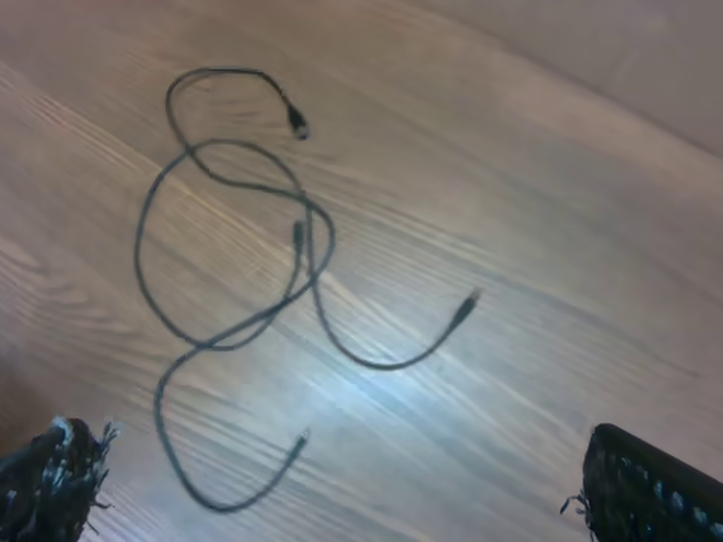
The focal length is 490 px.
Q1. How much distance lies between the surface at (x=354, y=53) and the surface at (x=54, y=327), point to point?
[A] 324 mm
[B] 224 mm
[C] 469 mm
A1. [C] 469 mm

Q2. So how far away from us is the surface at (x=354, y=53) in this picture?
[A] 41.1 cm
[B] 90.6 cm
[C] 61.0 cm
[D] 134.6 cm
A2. [C] 61.0 cm

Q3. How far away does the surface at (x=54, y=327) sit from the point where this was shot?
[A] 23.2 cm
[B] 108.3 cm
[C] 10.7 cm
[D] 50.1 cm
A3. [D] 50.1 cm

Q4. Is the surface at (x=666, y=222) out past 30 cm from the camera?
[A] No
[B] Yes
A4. [B] Yes

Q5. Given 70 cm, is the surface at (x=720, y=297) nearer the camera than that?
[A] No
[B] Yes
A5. [B] Yes

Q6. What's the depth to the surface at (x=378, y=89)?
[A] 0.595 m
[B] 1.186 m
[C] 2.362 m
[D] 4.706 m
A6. [A] 0.595 m

